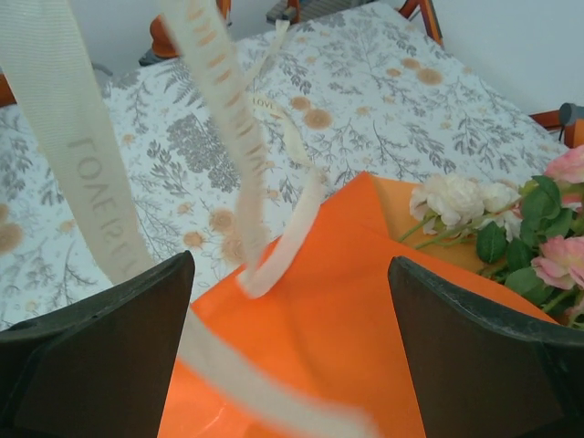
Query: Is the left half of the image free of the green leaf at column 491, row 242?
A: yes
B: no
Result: A
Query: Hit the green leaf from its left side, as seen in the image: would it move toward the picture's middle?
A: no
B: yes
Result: A
